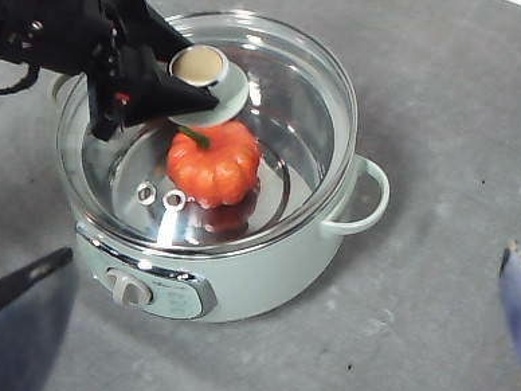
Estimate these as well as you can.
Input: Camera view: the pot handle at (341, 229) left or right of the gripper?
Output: Hmm, right.
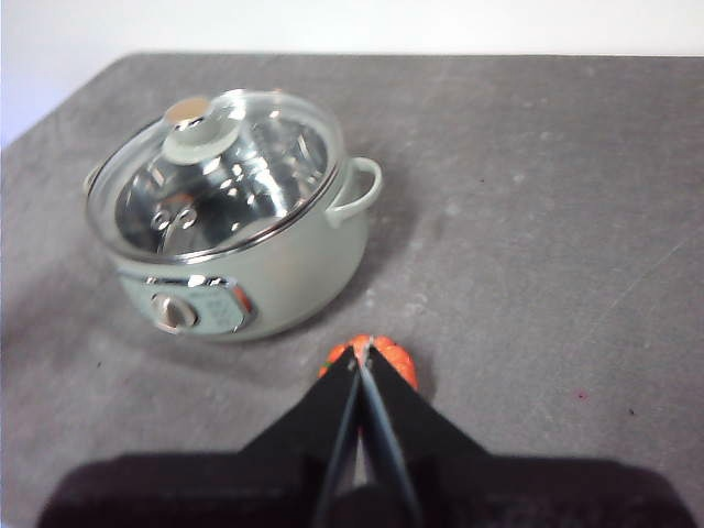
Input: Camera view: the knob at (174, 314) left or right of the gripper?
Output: Hmm, left.
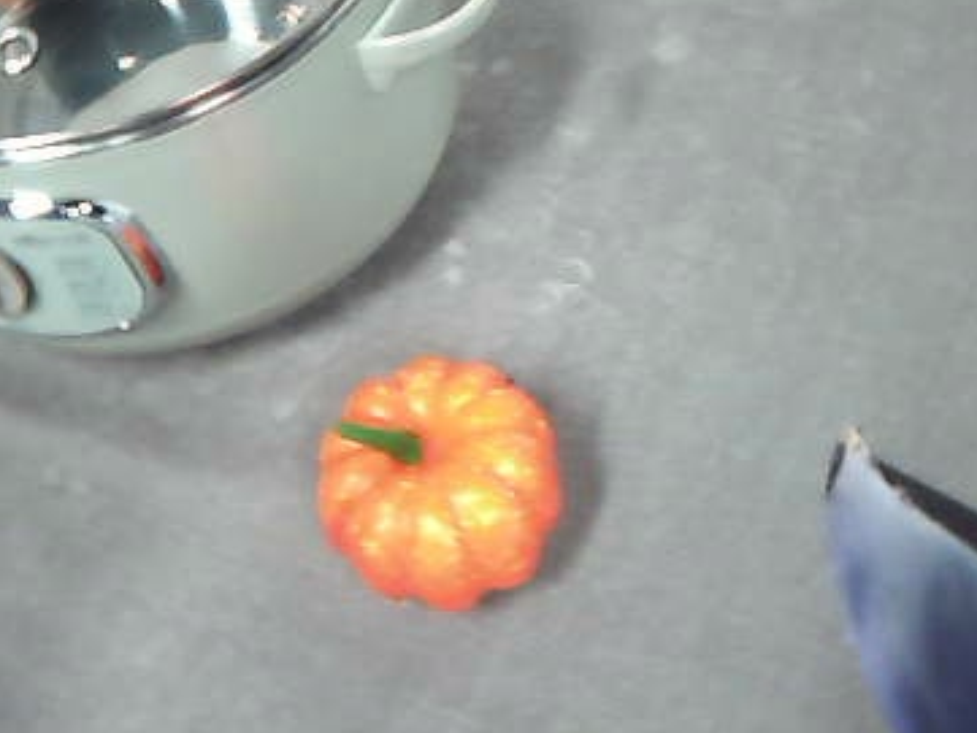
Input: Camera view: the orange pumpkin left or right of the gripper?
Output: Hmm, right.
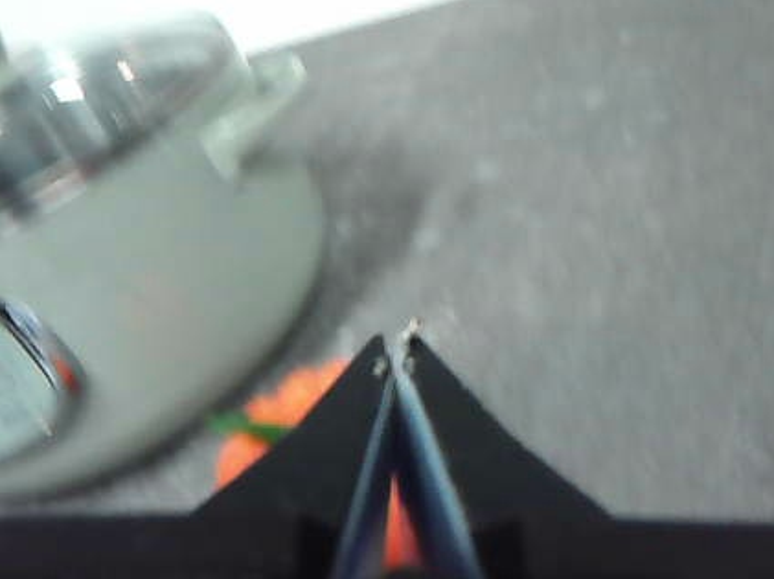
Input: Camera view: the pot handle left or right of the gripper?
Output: Hmm, left.
